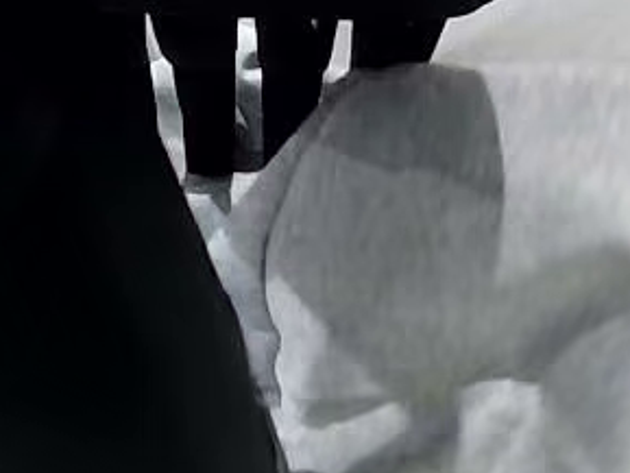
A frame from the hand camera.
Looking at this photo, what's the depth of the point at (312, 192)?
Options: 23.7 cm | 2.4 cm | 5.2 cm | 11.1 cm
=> 11.1 cm
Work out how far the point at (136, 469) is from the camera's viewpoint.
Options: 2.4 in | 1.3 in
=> 2.4 in
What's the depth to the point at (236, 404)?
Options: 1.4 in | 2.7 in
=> 2.7 in
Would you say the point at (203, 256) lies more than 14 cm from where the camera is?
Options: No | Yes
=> No
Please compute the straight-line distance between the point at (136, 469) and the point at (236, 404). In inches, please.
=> 0.5 in
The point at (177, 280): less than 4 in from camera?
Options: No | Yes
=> Yes
